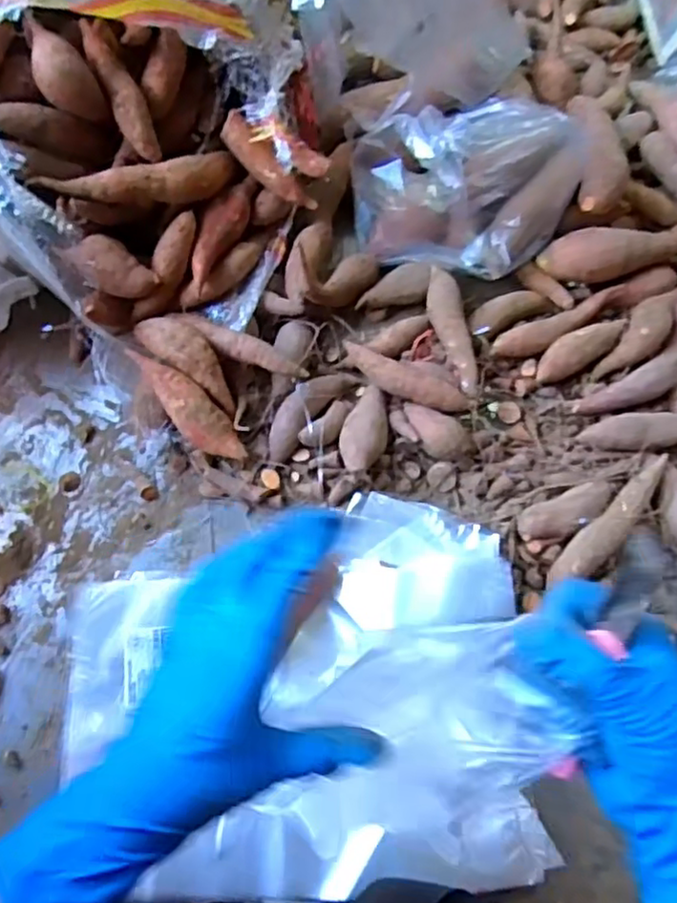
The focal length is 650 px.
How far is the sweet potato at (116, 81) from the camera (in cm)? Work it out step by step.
Endpoints: (90, 21), (154, 162)
Actual size ≈ 12.5 cm
Apparent size = √((154 − 90)² + (162 − 21)²) = 155 px
Depth = focal length × actual size ÷ apparent size = 650 × 12.5 ÷ 155 = 52.4 cm
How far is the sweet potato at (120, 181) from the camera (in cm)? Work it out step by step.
Endpoints: (32, 184), (230, 154)
Actual size ≈ 16.7 cm
Apparent size = √((230 − 32)² + (184 − 154)²) = 200 px
Depth = focal length × actual size ÷ apparent size = 650 × 16.7 ÷ 200 = 54.3 cm
